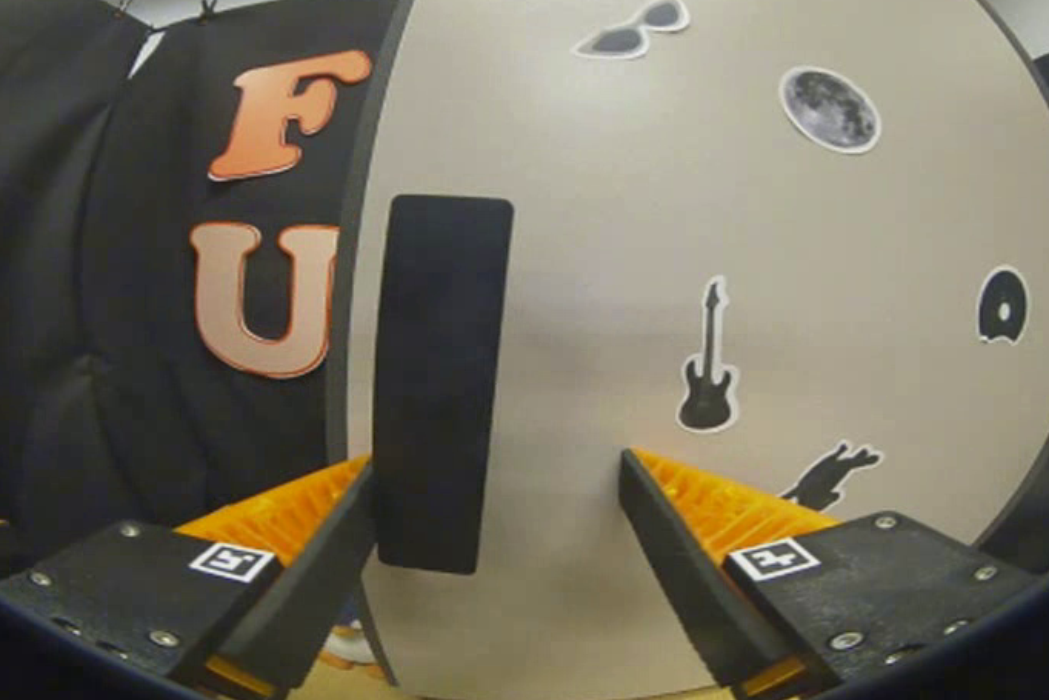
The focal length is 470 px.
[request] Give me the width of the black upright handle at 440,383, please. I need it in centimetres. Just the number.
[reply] 3.3
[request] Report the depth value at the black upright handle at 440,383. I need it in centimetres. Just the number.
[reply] 12.4
